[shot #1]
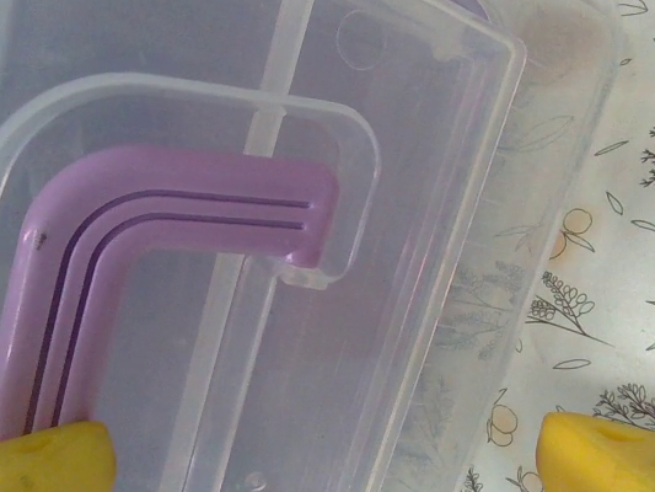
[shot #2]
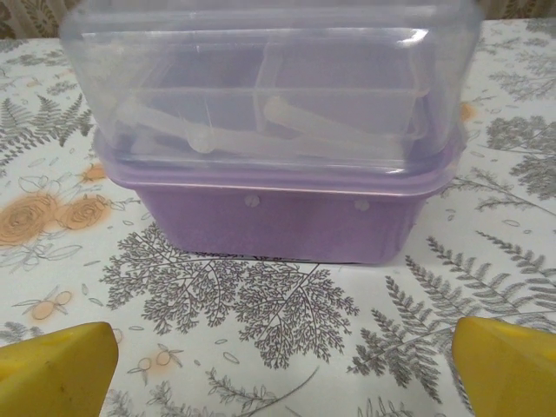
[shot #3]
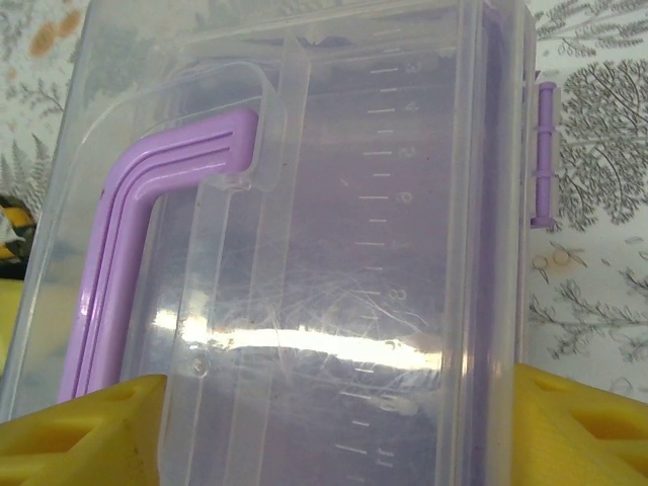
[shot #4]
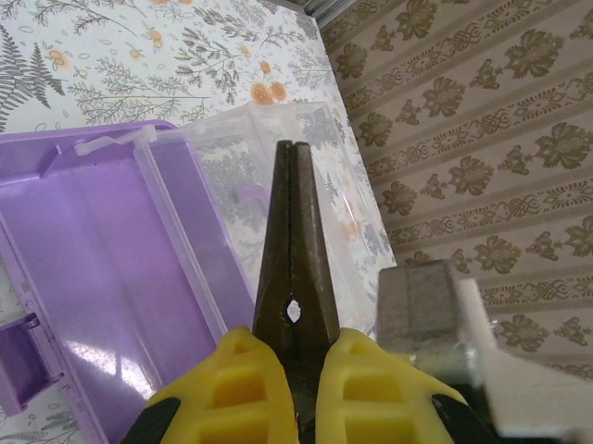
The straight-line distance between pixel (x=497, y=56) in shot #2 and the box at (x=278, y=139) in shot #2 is three hundred one millimetres.
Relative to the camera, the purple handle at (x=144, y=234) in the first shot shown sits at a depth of seventy-eight millimetres.
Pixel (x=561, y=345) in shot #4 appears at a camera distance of five hundred seventy-four millimetres.
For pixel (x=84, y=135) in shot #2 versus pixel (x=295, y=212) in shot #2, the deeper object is pixel (x=84, y=135) in shot #2.
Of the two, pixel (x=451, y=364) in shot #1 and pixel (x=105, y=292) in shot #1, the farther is pixel (x=451, y=364) in shot #1.
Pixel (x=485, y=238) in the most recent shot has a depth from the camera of six hundred eleven millimetres.
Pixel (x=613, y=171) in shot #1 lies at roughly one hundred forty-four millimetres from the camera.
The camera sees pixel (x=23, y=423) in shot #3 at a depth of seventy millimetres.
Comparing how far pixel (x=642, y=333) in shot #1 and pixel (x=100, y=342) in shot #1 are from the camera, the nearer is pixel (x=100, y=342) in shot #1.
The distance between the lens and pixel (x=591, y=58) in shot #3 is one hundred ninety millimetres.
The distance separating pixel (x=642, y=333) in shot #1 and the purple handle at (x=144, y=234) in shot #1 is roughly one hundred thirty-three millimetres.
